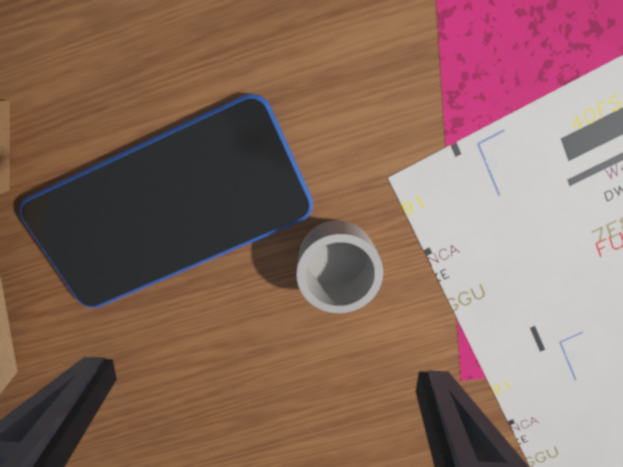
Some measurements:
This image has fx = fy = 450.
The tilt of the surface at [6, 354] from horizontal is 90 deg.
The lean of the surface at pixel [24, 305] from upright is 90 deg.
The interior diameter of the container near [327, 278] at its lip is 4 cm.
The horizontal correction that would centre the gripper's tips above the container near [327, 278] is 5 cm.
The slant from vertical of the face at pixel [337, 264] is 90 deg.
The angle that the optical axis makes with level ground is 71 deg.
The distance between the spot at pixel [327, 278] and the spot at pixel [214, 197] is 8 cm.
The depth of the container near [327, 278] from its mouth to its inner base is 3 cm.
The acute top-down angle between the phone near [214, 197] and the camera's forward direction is 69 deg.
